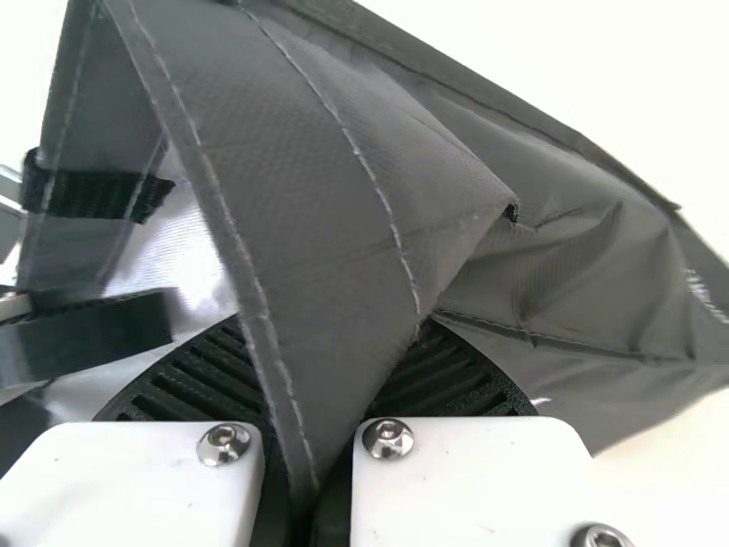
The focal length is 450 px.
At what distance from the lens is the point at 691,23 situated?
0.35m

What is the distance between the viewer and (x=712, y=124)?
419 mm

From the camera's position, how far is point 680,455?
38.9cm

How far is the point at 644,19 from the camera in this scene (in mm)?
360

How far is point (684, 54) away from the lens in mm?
371

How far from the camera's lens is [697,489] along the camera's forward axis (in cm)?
37.2

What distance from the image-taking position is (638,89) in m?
0.42
